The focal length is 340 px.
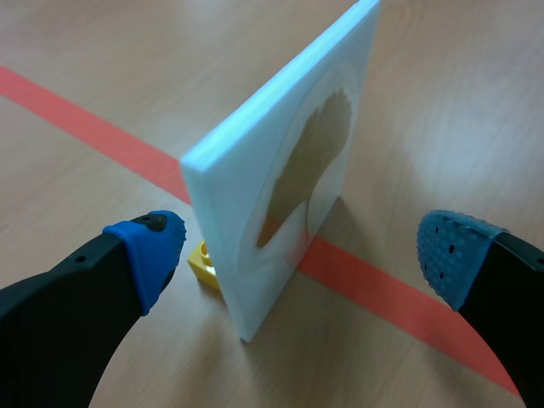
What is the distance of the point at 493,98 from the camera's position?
0.21m

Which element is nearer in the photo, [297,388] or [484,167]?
[297,388]

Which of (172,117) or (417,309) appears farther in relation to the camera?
(172,117)

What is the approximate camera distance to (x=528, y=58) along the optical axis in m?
0.23

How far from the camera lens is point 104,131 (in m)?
0.20

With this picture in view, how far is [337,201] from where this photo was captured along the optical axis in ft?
0.57

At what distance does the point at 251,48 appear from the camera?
24.3 centimetres

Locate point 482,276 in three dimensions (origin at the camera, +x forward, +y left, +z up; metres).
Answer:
(0.086, -0.054, -0.017)

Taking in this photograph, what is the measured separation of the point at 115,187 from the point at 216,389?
117 millimetres

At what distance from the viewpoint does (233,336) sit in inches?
5.54

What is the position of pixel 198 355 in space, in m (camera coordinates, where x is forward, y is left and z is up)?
(0.137, 0.031, -0.060)

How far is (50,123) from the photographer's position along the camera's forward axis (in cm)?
20.8

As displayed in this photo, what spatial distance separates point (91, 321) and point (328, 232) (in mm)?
112

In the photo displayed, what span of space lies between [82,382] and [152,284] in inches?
1.23

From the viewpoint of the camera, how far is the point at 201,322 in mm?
144

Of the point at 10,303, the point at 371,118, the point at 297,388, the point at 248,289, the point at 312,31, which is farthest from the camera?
the point at 312,31

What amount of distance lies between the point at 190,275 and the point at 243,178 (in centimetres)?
9.5
